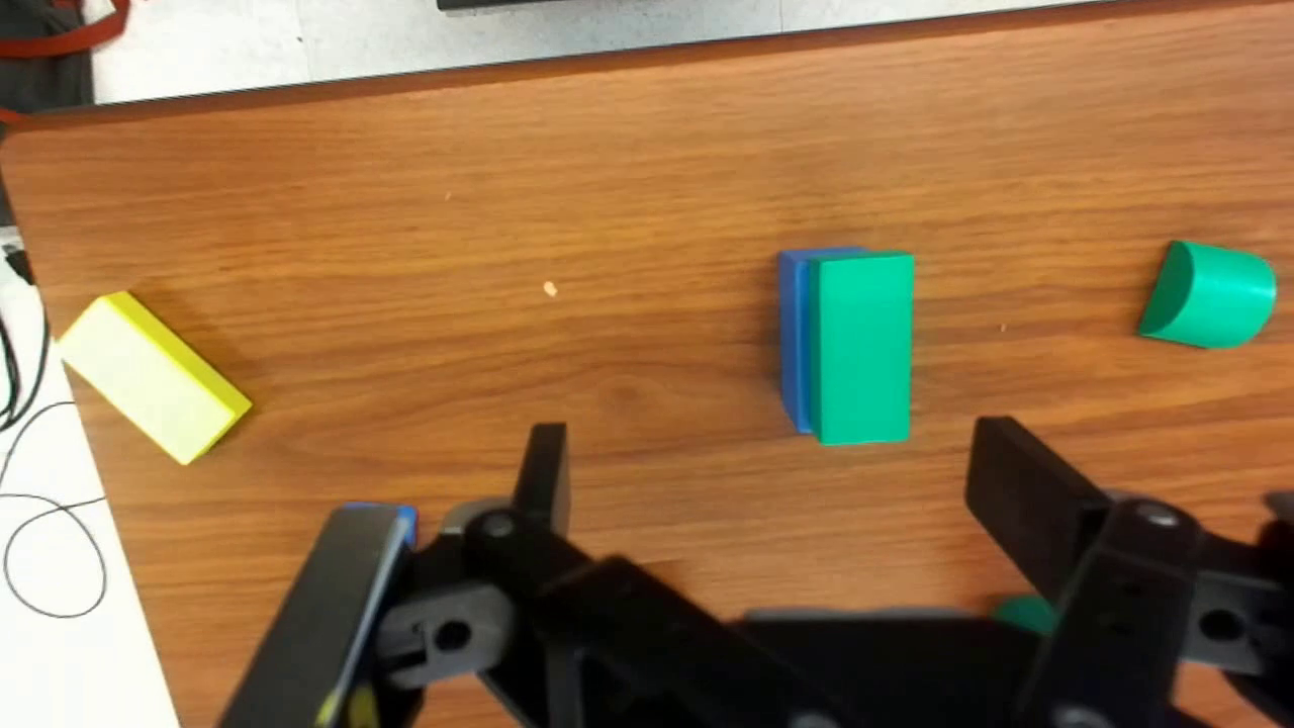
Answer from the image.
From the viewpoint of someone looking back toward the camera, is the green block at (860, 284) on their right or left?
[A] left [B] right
A
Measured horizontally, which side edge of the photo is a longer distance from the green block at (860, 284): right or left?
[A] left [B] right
A
